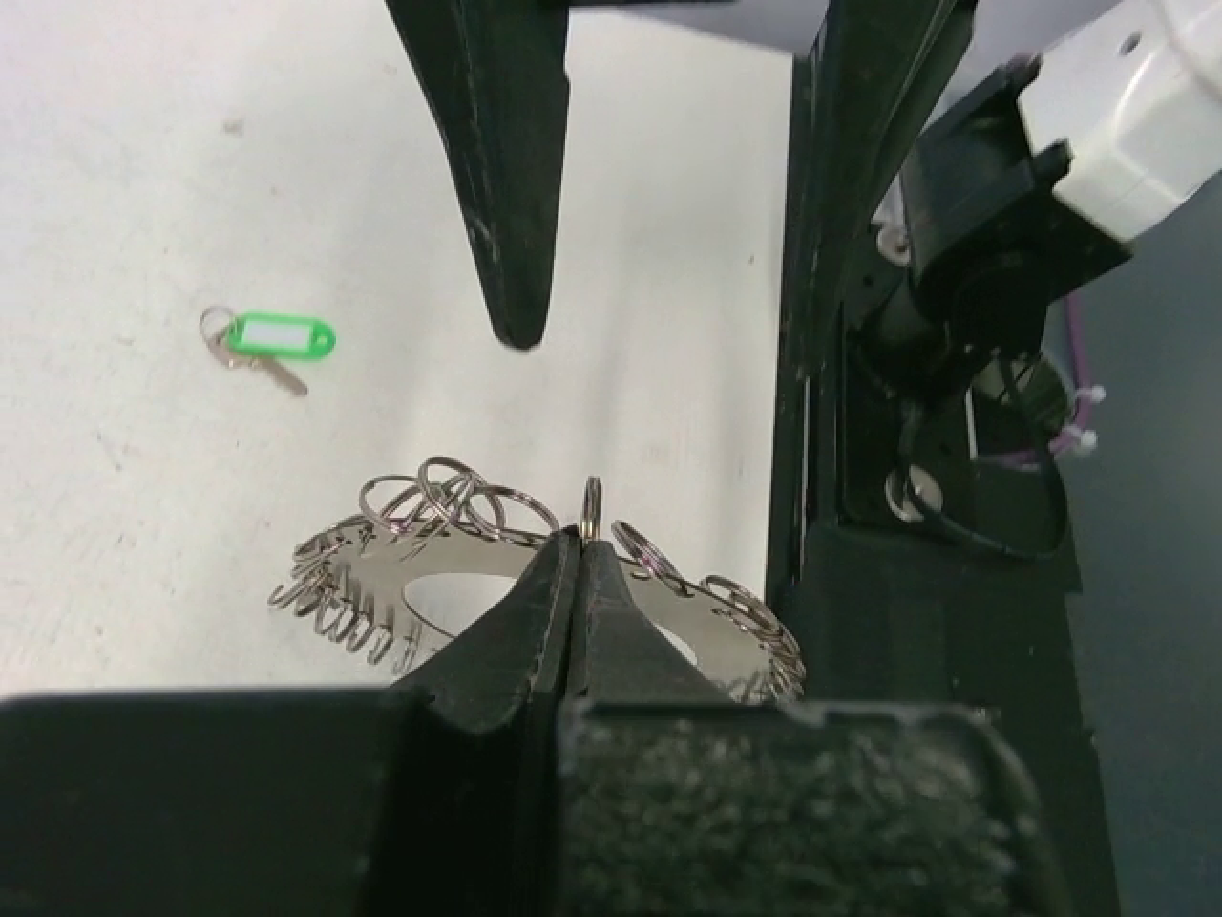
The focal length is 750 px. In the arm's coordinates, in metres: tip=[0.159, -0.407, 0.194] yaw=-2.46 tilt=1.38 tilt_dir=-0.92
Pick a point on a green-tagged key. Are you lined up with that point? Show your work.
Green-tagged key: at (256, 333)
Where the gripper would land if lowered vertically: (527, 713)
Error right in the image ≈ -0.139 m
Error up in the image ≈ 0.165 m
Image right, in the arm's axes = (cos(yaw), sin(yaw)) = (cos(-2.46), sin(-2.46)) = (-0.777, -0.630)
Image up, in the arm's axes = (-sin(yaw), cos(yaw)) = (0.630, -0.777)
Move = error right × image right + error up × image up = -0.139 × (-0.777, -0.630) + 0.165 × (0.630, -0.777) = (0.212, -0.041) m
Goal = tip + move = (0.159, -0.407) + (0.212, -0.041) = (0.371, -0.448) m
Distance to move = √(0.212² + (-0.041)²) = 0.216 m
Lined up (within 0.02 m)? 0.216 ≥ 0.02, so no
